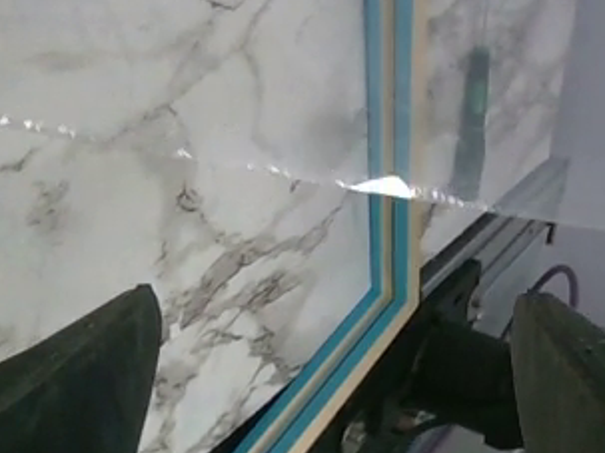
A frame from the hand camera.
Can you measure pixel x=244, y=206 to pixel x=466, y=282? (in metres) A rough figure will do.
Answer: 0.30
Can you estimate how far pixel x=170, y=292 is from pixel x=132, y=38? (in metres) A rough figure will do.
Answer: 0.10
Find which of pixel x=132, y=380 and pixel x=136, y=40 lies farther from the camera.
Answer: pixel x=136, y=40
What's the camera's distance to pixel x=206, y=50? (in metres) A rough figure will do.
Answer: 0.27
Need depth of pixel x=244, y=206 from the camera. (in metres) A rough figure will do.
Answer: 0.31
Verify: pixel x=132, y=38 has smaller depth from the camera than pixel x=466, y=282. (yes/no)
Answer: Yes.
